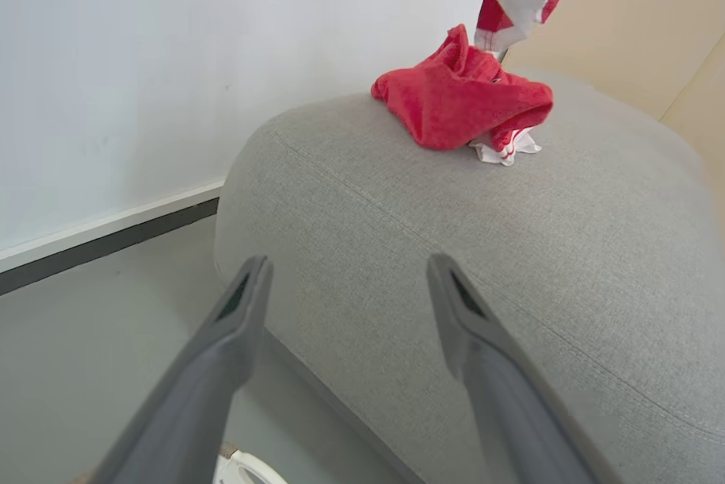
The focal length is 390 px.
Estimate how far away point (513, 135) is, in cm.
40.2
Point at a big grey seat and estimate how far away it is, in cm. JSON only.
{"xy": [578, 229], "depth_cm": 36.4}
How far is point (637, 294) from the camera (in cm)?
32.3
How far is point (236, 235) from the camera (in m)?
0.46
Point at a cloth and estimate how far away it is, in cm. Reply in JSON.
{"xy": [457, 101], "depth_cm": 36.5}
